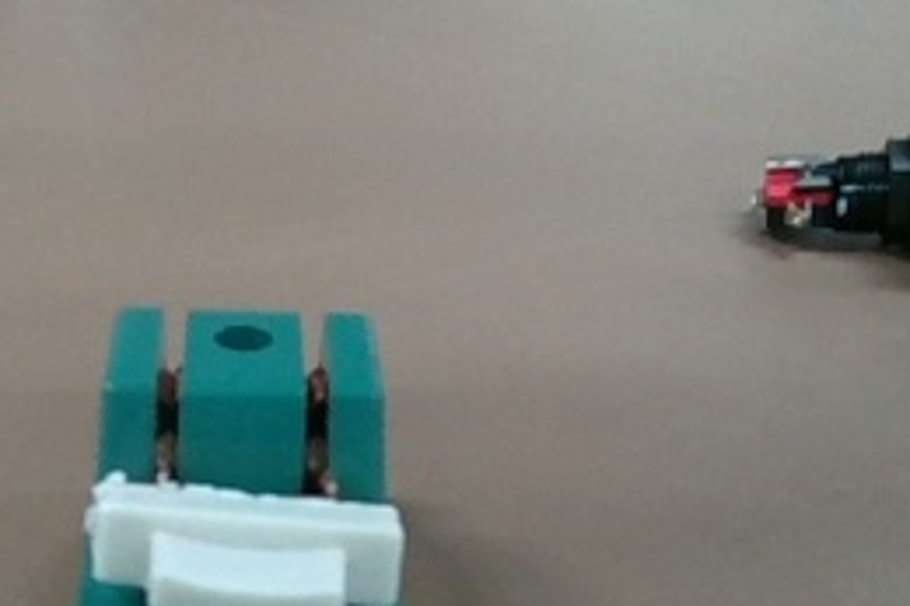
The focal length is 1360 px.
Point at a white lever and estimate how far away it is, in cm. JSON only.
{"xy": [246, 551], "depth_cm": 16.1}
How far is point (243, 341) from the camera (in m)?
0.211
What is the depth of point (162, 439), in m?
0.198
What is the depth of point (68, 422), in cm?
27.8
